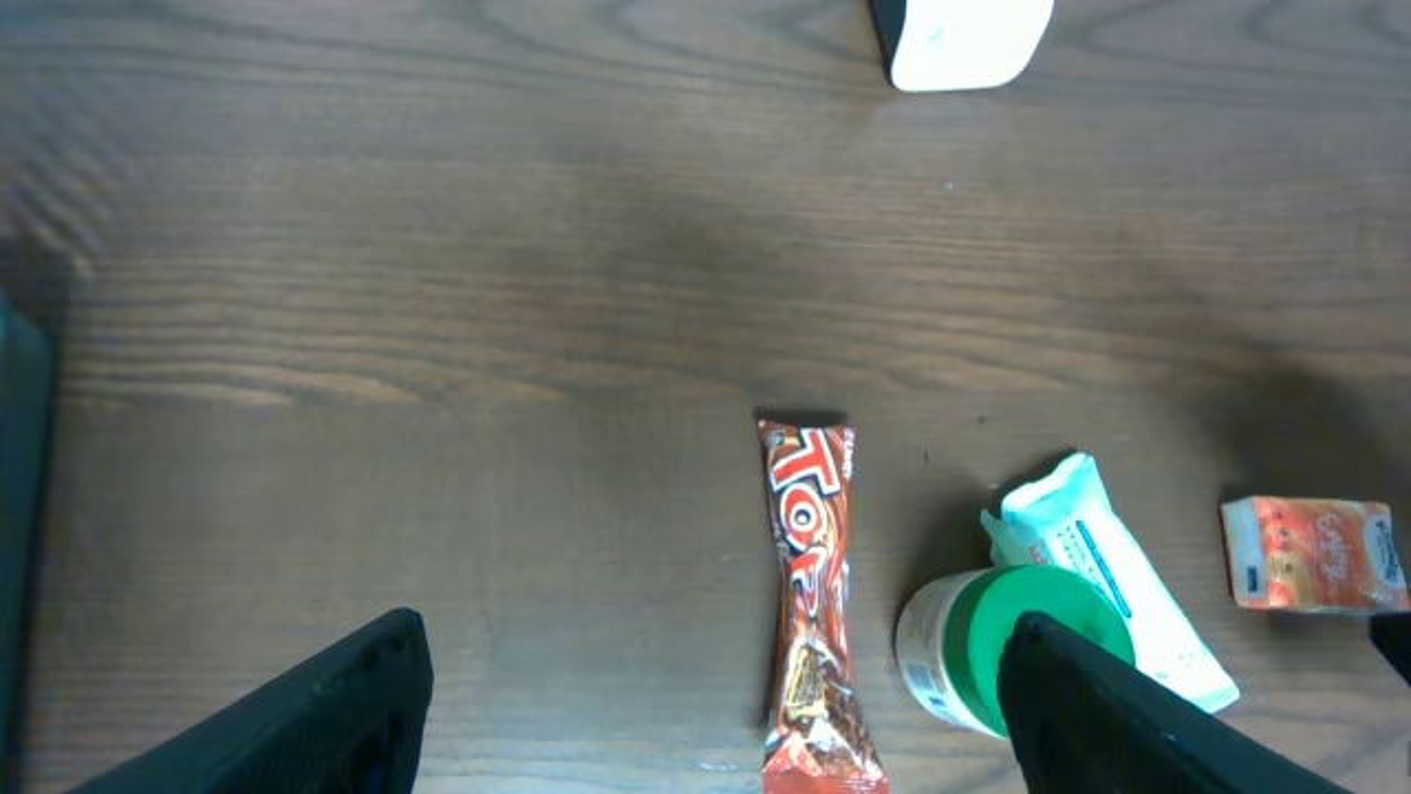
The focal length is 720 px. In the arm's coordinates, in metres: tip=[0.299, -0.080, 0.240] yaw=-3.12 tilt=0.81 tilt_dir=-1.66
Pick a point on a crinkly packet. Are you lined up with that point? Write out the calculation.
Crinkly packet: at (821, 757)
Going straight down, the gripper lands at: (647, 653)
Gap right in the picture ≈ 0.071 m
Gap up in the picture ≈ -0.040 m
Picture right, in the arm's axes = (cos(yaw), sin(yaw)) = (cos(-3.12), sin(-3.12)) = (-1.000, -0.022)
Picture up, in the arm's axes = (-sin(yaw), cos(yaw)) = (0.022, -1.000)
Move = gap right × picture right + gap up × picture up = 0.071 × (-1.000, -0.022) + (-0.040) × (0.022, -1.000) = (-0.072, 0.038) m
Goal = tip + move = (0.299, -0.080) + (-0.072, 0.038) = (0.227, -0.042) m
Distance to move = √((-0.072)² + 0.038²) = 0.081 m
Lined up (within 0.02 m)? 0.081 ≥ 0.02, so no
